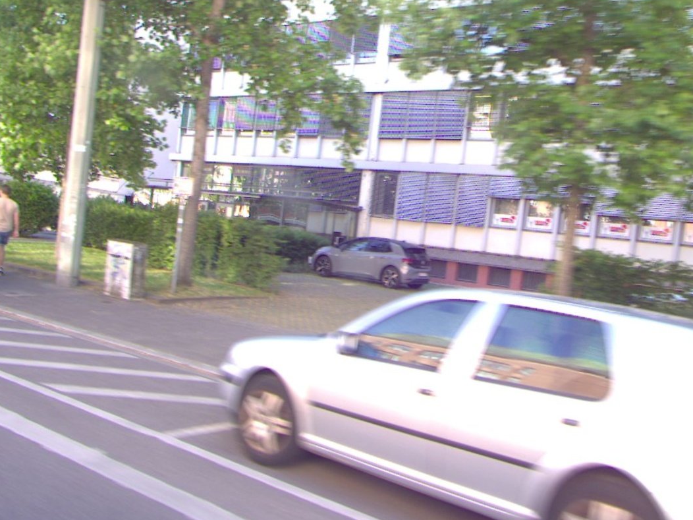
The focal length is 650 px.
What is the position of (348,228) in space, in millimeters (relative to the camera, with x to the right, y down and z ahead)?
(187, -1369, 29504)

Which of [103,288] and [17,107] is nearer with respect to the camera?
[103,288]

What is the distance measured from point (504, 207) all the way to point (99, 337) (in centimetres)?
1912

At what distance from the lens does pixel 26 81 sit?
53.5 feet

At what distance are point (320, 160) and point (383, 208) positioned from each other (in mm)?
3651

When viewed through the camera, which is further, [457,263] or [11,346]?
[457,263]

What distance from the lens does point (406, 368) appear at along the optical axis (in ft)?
12.6

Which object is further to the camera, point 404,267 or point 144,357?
point 404,267

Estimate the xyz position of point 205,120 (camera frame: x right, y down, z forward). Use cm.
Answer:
(-295, -287, 1446)

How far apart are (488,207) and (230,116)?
15818 mm

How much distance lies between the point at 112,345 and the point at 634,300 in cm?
1177

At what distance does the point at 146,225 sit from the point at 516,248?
519 inches

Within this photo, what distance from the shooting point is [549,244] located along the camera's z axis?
23677 mm

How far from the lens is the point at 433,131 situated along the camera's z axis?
27.0 m

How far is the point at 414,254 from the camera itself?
69.4ft

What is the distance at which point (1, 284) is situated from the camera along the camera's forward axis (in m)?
13.7

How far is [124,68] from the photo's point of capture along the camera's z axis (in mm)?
13866

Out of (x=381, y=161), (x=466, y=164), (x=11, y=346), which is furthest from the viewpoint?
(x=381, y=161)

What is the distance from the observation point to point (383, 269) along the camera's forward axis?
70.3ft

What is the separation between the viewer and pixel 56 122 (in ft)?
68.4

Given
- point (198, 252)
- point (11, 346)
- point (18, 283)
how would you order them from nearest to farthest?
point (11, 346), point (18, 283), point (198, 252)

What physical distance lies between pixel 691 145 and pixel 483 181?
17607 mm

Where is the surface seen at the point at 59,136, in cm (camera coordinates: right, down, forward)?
(-787, -329, 1942)
